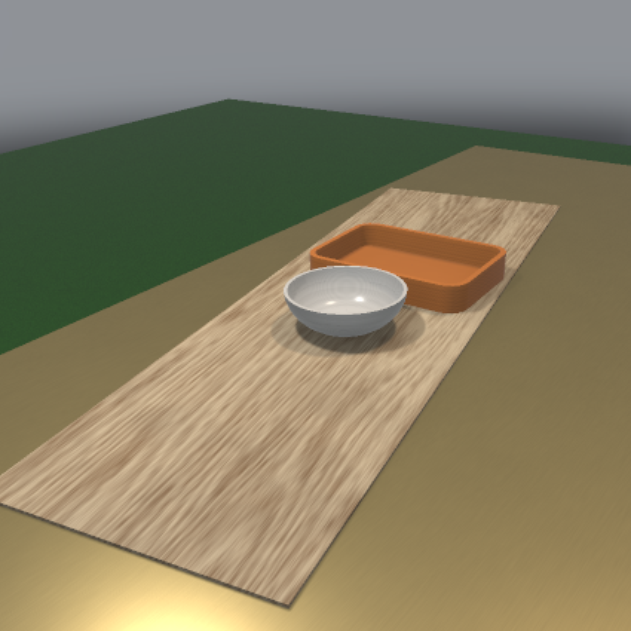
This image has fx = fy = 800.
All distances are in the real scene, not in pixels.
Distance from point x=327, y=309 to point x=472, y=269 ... 16.4 centimeters
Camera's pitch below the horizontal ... 25 degrees
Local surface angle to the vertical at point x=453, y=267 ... 88 degrees
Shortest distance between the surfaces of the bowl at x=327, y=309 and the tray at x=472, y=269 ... 1.2 centimeters
